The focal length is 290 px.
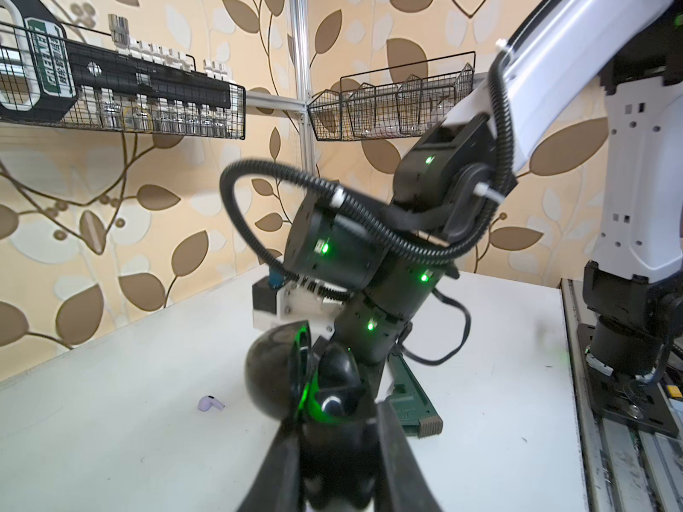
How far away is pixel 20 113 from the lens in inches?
12.88

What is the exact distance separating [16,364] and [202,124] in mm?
472

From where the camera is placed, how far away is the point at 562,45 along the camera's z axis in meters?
0.200

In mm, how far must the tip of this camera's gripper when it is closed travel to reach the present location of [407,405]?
273

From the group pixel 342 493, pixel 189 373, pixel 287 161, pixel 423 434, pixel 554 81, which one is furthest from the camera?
pixel 287 161

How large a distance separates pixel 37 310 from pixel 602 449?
80.3 cm

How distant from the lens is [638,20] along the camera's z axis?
8.28 inches

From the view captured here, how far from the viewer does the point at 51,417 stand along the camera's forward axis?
0.360 m

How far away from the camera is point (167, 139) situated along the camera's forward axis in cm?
59.8

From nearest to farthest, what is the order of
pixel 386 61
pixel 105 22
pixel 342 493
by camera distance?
pixel 342 493 < pixel 105 22 < pixel 386 61

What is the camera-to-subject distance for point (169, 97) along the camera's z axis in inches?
17.48

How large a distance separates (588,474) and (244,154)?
829 mm

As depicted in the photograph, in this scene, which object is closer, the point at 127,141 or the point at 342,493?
the point at 342,493

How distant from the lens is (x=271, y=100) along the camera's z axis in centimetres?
78.3

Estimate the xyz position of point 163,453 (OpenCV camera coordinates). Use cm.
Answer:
(-19.4, 20.1, 31.1)

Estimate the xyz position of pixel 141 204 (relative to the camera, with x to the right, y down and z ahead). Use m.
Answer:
(-0.405, -0.097, 0.575)

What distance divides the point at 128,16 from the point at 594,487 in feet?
2.966

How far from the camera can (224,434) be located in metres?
0.328

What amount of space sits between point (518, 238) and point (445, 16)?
508 millimetres

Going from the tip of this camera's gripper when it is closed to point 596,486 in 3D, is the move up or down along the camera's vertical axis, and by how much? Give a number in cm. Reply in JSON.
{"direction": "down", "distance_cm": 14.8}

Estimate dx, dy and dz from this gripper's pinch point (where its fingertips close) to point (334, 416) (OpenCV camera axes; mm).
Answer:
(-1, -10, -17)

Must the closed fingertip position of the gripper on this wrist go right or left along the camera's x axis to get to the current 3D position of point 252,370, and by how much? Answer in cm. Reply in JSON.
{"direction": "left", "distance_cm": 2.5}

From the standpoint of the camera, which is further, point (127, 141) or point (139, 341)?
point (127, 141)

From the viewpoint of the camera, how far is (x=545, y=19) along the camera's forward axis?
203 millimetres

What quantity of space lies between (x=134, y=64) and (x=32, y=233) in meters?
0.301

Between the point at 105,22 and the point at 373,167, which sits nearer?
the point at 105,22

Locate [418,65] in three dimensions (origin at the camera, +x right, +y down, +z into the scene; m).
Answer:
(0.189, -0.440, 0.708)
